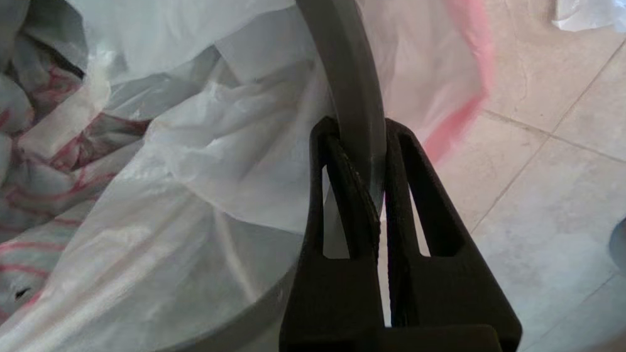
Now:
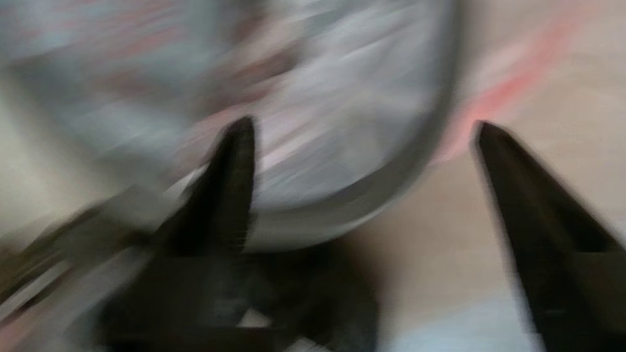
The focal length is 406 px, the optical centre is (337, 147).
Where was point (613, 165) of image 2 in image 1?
[472, 172]
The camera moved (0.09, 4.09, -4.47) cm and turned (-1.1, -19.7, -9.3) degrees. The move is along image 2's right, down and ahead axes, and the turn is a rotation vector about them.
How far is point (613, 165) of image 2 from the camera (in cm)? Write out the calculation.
Same point in image 1: (472, 172)
Lens distortion: small
Corrected for the turn = (472, 172) rotated by (1.1, 19.7, 9.3) degrees = (647, 207)
Disparity in y = 207 − 165 = 42 px
Pixels from centre = 207 − 147 = 60 px
Depth = (focal length × move down − pixels from centre × move ahead) ÷ disparity = (406 × 4.09 − 60 × (-4.47)) ÷ 42 = (1660.54 − (-268.2)) ÷ 42 = 1928.74 ÷ 42 = 45.9 cm
